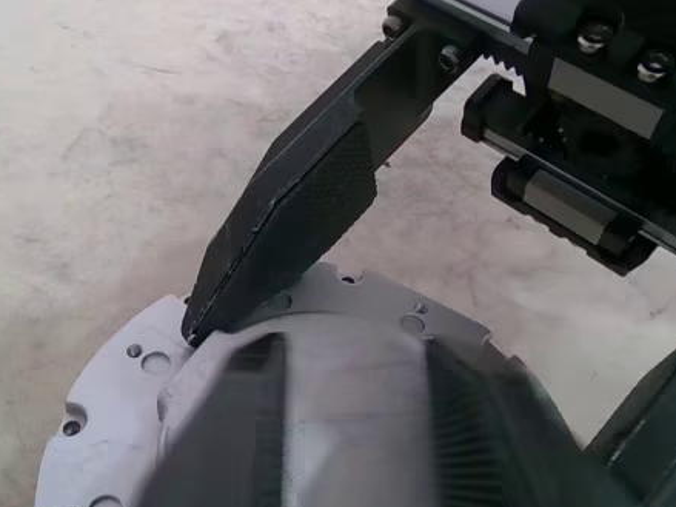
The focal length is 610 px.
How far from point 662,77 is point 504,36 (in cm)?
2.9

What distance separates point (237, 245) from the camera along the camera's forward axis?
0.10 metres

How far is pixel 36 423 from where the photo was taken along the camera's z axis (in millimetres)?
121

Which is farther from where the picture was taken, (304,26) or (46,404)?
(304,26)

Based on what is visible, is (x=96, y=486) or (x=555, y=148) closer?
(x=96, y=486)

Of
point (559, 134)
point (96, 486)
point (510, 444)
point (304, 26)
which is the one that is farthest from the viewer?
point (304, 26)

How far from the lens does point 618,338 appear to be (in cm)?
16.1

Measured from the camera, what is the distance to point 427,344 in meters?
0.10

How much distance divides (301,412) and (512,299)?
0.09 m

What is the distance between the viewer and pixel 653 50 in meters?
0.09

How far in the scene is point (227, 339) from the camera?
4.03 inches

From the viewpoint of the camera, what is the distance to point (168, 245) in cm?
15.8

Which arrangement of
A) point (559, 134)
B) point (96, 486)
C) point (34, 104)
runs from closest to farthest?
point (96, 486) → point (559, 134) → point (34, 104)

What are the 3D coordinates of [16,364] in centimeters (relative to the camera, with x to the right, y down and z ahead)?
(-7.2, 2.5, 13.0)

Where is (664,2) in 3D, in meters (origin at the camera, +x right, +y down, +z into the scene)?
(0.046, -0.035, 0.090)

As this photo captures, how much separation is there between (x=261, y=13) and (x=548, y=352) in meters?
0.17

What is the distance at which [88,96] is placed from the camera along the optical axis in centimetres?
19.2

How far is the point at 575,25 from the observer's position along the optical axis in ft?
0.31

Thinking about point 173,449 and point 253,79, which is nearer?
point 173,449

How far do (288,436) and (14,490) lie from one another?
6.5cm

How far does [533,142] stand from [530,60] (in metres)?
0.02

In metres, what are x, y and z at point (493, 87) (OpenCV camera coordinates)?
(0.030, -0.032, 0.122)

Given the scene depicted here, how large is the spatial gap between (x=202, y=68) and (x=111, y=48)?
3.2 centimetres
